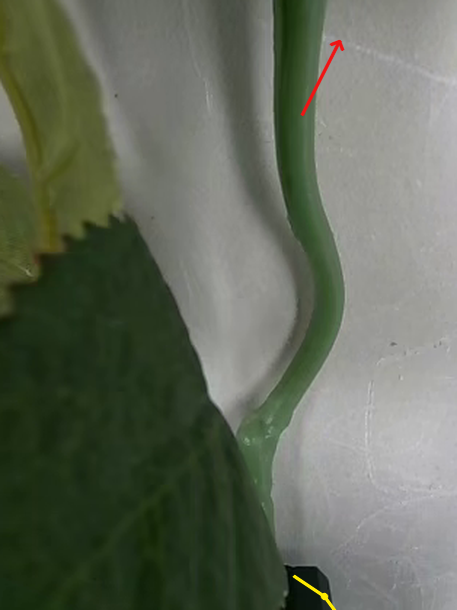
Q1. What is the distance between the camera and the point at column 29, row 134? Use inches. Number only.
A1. 3.0

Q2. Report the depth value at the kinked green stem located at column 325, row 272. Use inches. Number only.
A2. 3.3

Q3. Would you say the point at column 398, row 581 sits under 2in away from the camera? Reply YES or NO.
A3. NO

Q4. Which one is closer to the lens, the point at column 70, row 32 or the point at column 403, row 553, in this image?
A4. point at column 70, row 32

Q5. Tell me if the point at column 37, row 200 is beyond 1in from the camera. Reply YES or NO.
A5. YES

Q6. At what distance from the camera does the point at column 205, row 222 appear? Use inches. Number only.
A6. 3.3

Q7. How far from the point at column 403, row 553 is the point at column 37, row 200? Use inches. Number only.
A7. 3.4

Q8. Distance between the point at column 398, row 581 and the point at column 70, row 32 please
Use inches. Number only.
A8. 4.2

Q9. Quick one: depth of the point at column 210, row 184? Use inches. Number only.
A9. 3.2

